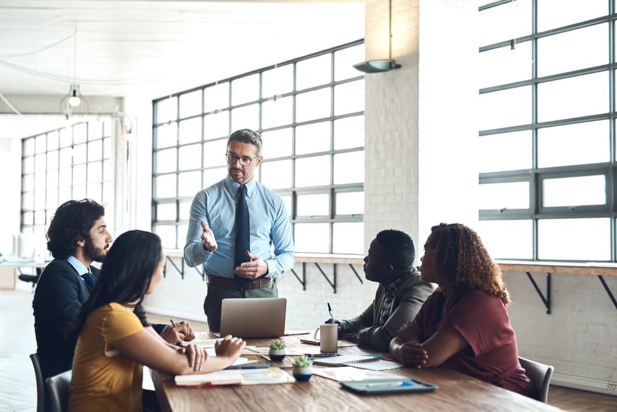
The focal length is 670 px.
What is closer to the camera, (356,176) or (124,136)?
(356,176)

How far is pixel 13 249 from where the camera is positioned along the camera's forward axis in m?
12.3

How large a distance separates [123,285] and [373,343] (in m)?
1.10

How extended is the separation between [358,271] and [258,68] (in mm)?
3348

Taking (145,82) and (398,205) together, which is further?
(145,82)

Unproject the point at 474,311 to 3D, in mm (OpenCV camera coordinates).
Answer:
(551, 350, 2223)

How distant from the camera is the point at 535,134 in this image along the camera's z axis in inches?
224

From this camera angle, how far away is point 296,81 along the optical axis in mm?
8312

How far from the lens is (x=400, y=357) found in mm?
2305

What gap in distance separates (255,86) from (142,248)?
712 cm

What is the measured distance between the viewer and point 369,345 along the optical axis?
2.71 m

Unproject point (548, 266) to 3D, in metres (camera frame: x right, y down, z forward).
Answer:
(1.75, 0.44, 4.88)

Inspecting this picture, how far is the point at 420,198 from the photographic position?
18.4 ft

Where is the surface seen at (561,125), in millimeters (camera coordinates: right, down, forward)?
(2082, -664, 5504)

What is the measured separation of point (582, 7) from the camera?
5438 mm

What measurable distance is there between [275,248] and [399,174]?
2.47 metres

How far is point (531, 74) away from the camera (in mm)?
5754

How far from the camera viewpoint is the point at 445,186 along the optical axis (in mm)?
5777

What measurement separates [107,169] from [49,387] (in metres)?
10.2

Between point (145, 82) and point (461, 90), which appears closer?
point (461, 90)

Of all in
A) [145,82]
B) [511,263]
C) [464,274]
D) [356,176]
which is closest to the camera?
[464,274]

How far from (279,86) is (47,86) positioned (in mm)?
4102

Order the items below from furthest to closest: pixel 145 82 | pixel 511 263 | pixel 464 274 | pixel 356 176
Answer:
pixel 145 82 > pixel 356 176 > pixel 511 263 > pixel 464 274
